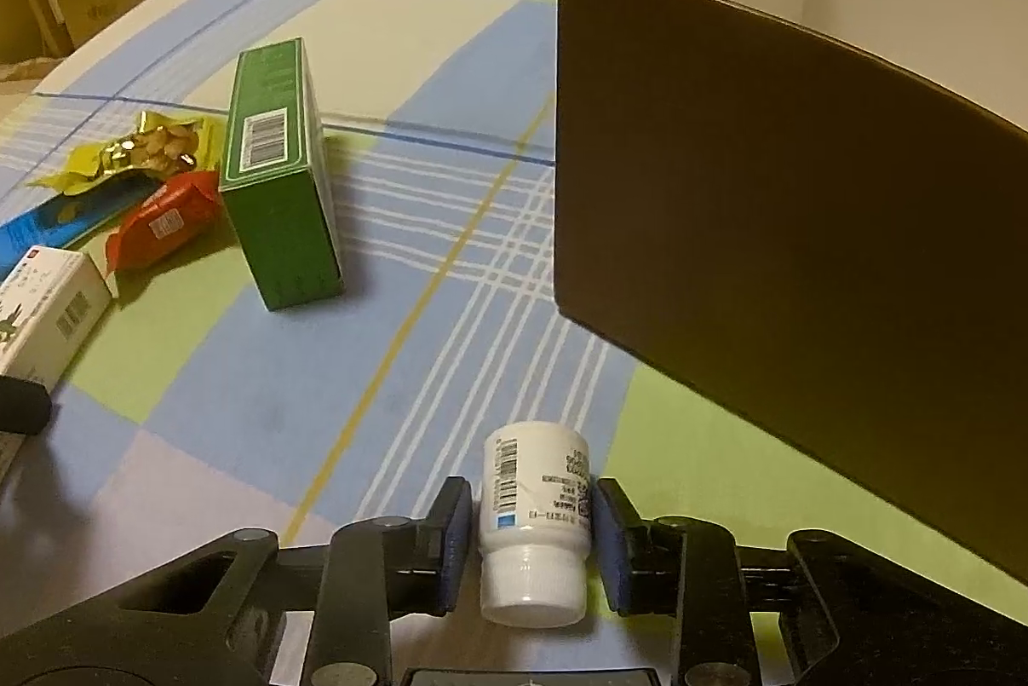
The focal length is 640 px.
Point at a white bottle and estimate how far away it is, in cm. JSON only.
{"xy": [536, 533], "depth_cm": 12.5}
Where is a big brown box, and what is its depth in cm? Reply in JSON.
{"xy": [872, 229], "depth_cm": 11.8}
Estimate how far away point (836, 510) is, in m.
0.17
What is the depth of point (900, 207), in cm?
11.0
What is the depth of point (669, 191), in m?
0.15
